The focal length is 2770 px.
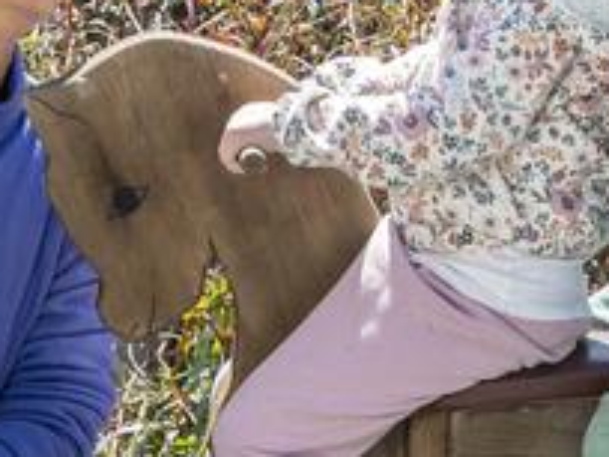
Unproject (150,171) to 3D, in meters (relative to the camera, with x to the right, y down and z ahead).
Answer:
(-0.19, -0.07, 3.39)

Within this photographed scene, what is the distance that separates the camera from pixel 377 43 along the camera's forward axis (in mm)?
4603

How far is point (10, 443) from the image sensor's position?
11.1 ft

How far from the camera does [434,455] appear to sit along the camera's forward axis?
326 centimetres

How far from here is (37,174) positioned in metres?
3.46

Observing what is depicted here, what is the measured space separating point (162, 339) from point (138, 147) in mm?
1437

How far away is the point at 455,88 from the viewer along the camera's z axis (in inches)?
126

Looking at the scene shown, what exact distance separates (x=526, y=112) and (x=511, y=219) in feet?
0.49

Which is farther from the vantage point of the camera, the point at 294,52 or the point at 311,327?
the point at 294,52

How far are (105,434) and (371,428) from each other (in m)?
1.44

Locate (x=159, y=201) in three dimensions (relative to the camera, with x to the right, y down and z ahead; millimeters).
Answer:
(-178, -33, 3406)

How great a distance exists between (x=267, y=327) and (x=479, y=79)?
1.45ft

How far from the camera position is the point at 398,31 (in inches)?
181

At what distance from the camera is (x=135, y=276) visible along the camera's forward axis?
342 cm

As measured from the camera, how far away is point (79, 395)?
11.5ft

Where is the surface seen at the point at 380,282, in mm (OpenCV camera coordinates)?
(92, 65, 3335)

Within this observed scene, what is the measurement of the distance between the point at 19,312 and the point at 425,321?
54cm

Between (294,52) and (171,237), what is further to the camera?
(294,52)

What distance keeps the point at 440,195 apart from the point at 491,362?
0.21 metres

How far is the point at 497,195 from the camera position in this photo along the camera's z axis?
3277 mm
